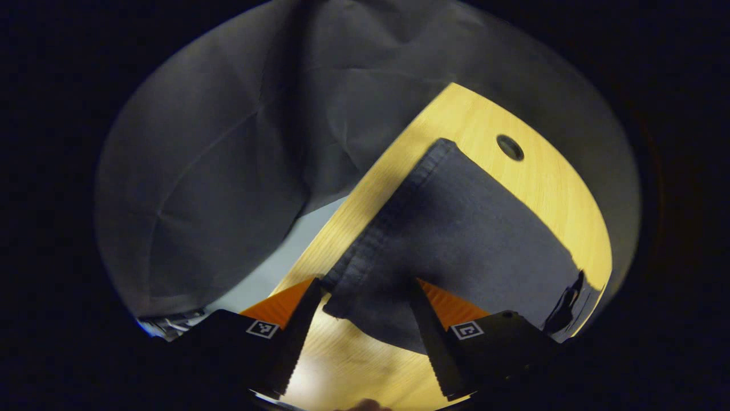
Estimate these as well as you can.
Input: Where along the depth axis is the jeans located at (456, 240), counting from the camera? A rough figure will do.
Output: 6 in
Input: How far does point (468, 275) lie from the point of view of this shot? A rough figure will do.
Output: 6 in
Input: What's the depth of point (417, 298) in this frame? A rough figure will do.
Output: 5 in
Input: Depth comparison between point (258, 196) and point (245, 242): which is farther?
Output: point (245, 242)
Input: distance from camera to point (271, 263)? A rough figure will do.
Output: 33 in
